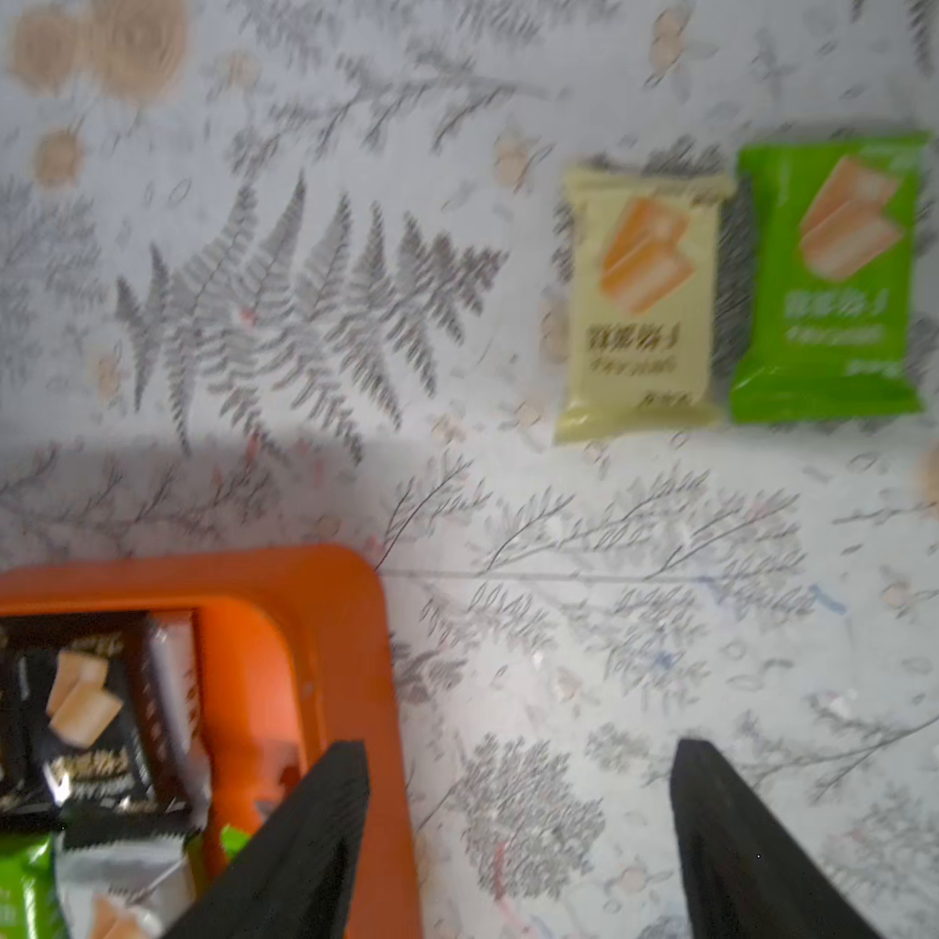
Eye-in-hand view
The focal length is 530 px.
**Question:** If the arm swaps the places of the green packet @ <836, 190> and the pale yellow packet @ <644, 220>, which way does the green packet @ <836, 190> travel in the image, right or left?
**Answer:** Left.

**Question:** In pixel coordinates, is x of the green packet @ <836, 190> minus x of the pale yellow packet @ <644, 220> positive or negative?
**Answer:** Positive.

